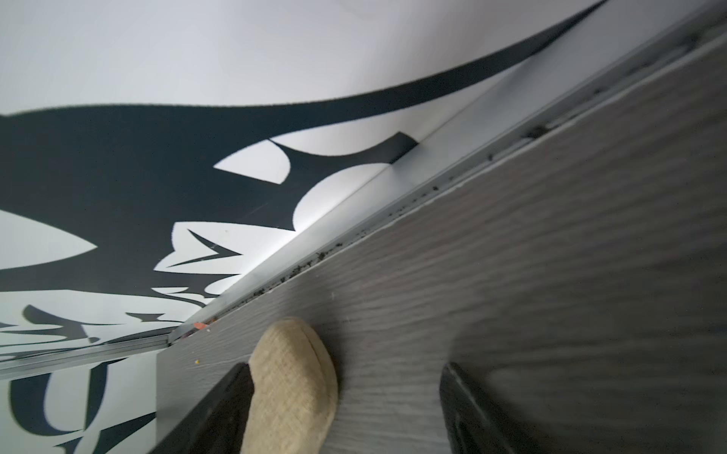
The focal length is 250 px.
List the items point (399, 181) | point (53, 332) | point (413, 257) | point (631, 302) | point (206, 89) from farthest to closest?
point (53, 332), point (399, 181), point (413, 257), point (206, 89), point (631, 302)

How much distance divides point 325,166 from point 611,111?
10.8 cm

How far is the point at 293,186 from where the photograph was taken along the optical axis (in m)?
0.15

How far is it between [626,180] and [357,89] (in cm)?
8.6

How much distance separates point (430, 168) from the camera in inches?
4.87

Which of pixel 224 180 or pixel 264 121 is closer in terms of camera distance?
pixel 264 121

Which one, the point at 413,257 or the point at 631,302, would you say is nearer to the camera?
the point at 631,302

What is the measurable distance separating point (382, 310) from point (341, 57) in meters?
0.10

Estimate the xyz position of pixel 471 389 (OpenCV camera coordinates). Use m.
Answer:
(0.037, 0.046, 0.078)

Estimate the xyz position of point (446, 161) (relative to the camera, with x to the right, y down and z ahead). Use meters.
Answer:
(0.045, -0.029, 0.118)

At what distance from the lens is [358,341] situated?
5.28 inches

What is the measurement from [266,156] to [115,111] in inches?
2.09

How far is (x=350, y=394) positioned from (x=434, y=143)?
5.04 inches

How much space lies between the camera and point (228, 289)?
0.30m

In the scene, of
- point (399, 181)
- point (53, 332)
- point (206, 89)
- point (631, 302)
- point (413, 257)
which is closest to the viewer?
point (631, 302)

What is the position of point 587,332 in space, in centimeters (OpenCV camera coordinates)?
(6.6, 2.7, 7.0)

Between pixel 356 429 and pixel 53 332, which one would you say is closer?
pixel 356 429

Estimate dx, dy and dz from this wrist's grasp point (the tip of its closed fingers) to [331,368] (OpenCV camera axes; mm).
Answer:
(-10, 16, 35)

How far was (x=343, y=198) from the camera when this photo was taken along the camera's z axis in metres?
0.17

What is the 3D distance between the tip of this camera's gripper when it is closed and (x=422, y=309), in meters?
0.04

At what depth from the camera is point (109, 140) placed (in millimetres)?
97

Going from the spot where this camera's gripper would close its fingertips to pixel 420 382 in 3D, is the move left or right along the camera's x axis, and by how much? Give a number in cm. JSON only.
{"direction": "right", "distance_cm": 2.9}

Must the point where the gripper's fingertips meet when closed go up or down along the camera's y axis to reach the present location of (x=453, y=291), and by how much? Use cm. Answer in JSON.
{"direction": "up", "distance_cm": 2.8}

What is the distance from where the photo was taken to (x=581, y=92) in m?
0.08

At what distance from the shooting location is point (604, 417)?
0.07m

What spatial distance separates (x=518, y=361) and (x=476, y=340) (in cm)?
1.3

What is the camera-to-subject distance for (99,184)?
0.384 feet
